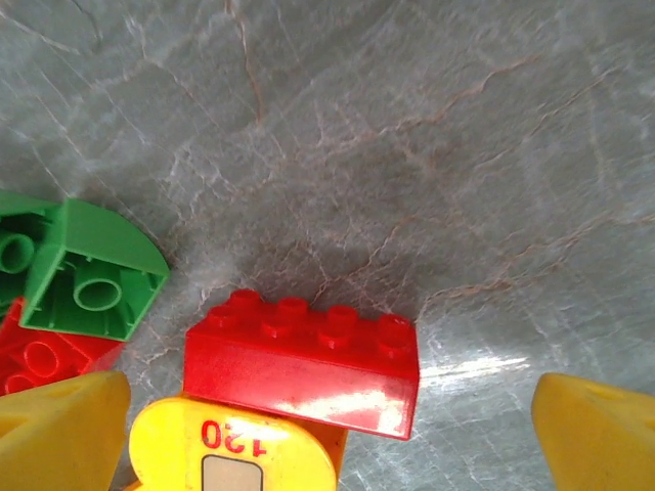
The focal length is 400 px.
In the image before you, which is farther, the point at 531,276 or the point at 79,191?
the point at 79,191

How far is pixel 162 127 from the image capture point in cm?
13.1

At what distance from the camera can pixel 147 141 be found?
13.3 centimetres

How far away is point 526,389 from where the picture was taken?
0.13 metres

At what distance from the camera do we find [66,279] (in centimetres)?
12.8

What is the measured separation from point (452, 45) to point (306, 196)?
0.06 metres

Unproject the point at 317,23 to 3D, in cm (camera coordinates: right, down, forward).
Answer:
(-0.4, -6.5, 11.7)

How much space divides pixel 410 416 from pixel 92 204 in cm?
12.6

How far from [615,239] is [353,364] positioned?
3.30 inches

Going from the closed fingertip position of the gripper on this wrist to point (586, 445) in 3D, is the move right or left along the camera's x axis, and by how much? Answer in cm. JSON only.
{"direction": "right", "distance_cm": 4.9}

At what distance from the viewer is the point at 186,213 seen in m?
0.14

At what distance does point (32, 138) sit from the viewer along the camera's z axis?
140 mm

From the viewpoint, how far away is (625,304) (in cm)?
11.7

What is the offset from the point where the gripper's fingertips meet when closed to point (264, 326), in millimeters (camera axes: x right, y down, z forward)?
(-19, -11, 20)

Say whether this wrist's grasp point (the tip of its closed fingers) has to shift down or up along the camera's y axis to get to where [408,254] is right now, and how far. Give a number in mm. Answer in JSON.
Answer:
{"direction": "up", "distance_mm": 31}

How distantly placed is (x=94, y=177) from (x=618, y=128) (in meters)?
0.17

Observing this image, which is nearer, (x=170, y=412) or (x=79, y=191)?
(x=170, y=412)

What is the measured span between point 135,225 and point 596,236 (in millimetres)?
148

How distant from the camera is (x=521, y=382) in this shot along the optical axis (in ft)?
0.42

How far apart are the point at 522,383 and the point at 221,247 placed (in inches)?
4.25

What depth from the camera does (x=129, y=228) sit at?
13.5 centimetres

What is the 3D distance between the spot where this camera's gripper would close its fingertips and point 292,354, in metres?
0.02

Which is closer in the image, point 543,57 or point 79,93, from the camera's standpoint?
point 543,57

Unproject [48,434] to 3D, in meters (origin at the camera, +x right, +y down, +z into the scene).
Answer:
(-0.048, 0.033, 0.068)

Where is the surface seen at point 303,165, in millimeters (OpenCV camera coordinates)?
(-9, -24, 126)
